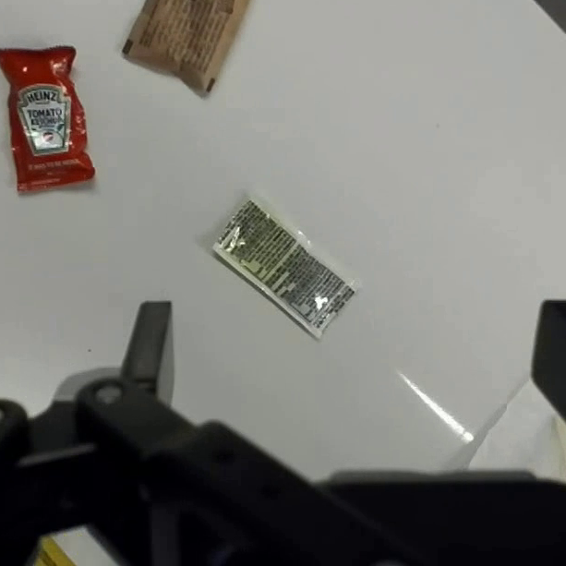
Putting the silvery packet at 287,268 into the spot the red sachet at 46,120 currently occupies means moving it which way in the image, right or left?
=> left
Which direction should a lid resting on the brown packet at 192,16 be shifted in the image to cover the silvery packet at 287,268 instead, left or right?
=> right
Is less or more of the red sachet at 46,120 found on the photo's left half than on its right half?
=> more
Sliding a ruler held flat across the picture from its bottom edge upward, which of the silvery packet at 287,268 or the red sachet at 46,120 does the ruler reach first?
=> the silvery packet
